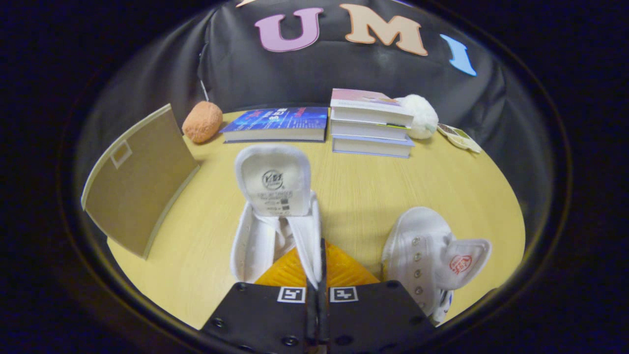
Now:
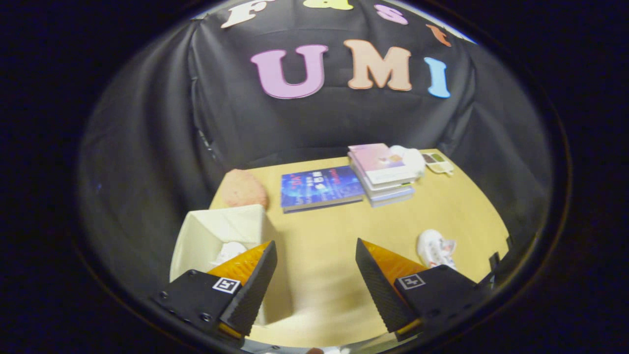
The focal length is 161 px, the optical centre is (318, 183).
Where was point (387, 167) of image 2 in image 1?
[370, 102]
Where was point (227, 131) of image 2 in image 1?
[225, 81]
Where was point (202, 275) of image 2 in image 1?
on the gripper
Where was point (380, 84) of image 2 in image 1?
[386, 42]
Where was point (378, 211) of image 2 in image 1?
[341, 157]
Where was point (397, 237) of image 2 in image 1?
[349, 202]
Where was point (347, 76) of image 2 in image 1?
[345, 32]
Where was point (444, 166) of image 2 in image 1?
[468, 143]
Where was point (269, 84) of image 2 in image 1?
[267, 41]
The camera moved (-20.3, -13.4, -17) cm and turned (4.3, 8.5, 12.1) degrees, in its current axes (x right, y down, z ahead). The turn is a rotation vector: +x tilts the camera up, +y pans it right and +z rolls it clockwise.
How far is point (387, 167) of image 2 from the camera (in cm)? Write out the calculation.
In image 1: (370, 102)
Lens distortion: too large to triangulate
Estimated depth ≈ 49.2 cm
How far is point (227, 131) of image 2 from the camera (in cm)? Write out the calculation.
In image 1: (225, 81)
Lens distortion: too large to triangulate
Estimated depth ≈ 66.8 cm
